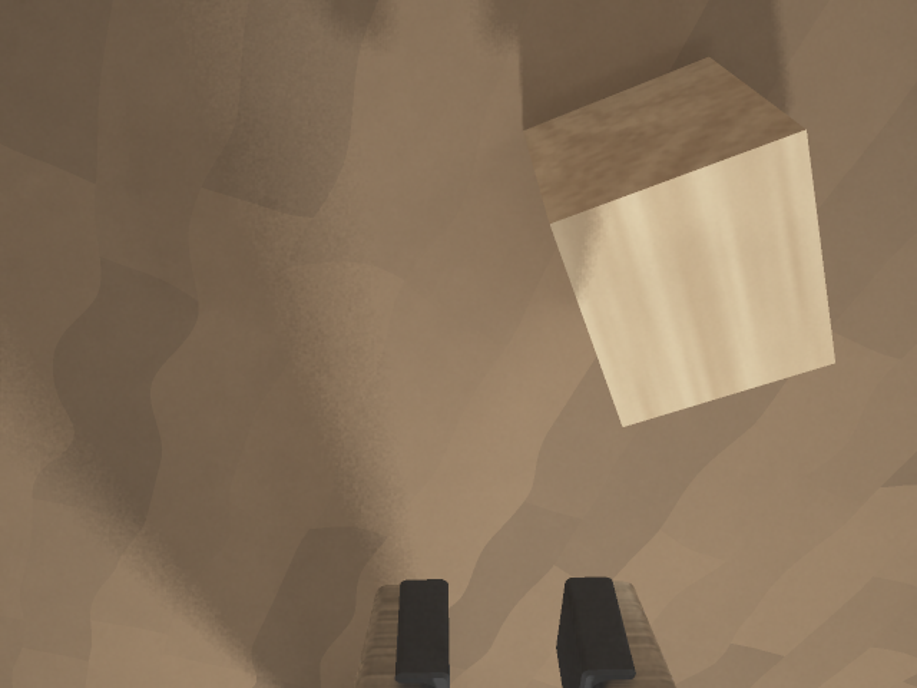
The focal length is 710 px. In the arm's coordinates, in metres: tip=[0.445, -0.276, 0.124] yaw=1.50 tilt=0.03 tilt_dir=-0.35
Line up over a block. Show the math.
Block: pixel (688, 238)
Going straight down, the gripper lands at: (478, 292)
Gap right in the picture ≈ 0.035 m
Gap up in the picture ≈ 0.043 m
Picture right, in the arm's axes = (cos(yaw), sin(yaw)) = (cos(1.50), sin(1.50)) = (0.071, 0.997)
Picture up, in the arm's axes = (-sin(yaw), cos(yaw)) = (-0.997, 0.071)
Move = gap right × picture right + gap up × picture up = 0.035 × (0.071, 0.997) + 0.043 × (-0.997, 0.071) = (-0.040, 0.038) m
New position = tip + move = (0.445, -0.276) + (-0.040, 0.038) = (0.405, -0.238) m
Distance to move = √((-0.040)² + 0.038²) = 0.055 m
Lined up before the move (within 0.02 m)? 0.055 ≥ 0.02, so no
